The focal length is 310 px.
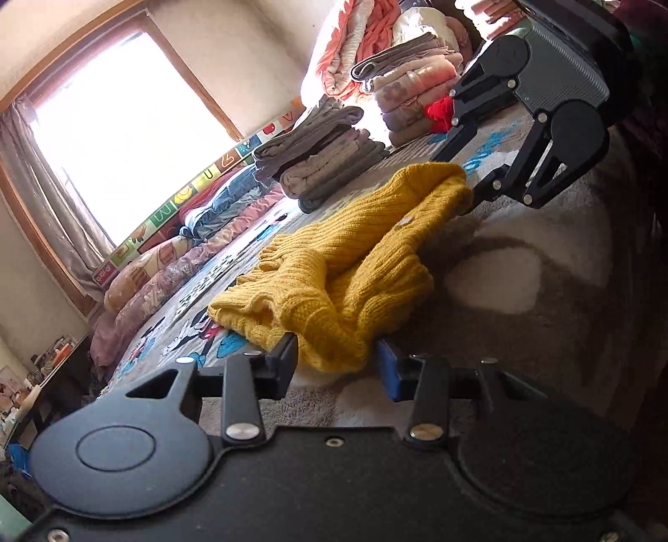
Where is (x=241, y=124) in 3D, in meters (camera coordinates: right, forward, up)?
(-0.608, 1.803, 0.937)

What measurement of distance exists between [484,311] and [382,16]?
1.28 metres

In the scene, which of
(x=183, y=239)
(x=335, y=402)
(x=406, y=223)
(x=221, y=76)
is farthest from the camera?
(x=221, y=76)

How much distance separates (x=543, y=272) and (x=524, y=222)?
0.192 feet

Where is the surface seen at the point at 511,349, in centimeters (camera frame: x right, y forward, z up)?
(8.6, 13.2, -4.0)

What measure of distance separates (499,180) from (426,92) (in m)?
0.52

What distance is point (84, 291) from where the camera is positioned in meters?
1.43

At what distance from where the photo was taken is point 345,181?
2.207 ft

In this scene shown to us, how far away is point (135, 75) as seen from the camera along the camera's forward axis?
4.753 ft

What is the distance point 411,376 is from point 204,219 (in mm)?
1423

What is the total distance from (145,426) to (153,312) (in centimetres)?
141.6

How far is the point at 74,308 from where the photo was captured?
56.61 inches

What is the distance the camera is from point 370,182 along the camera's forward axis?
1.846 ft

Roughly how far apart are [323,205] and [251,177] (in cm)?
93.8

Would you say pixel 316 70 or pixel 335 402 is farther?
pixel 316 70

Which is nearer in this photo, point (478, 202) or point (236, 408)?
point (236, 408)

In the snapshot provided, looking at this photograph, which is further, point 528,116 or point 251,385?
point 528,116

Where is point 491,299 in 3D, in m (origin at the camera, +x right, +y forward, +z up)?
(0.091, 0.167, -0.018)

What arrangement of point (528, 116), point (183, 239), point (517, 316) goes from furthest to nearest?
1. point (183, 239)
2. point (528, 116)
3. point (517, 316)

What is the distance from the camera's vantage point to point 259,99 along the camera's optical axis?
72.20 inches

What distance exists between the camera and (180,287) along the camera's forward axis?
1264 mm

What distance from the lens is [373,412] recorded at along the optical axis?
0.495 feet

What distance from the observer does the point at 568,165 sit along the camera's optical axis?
0.473 feet
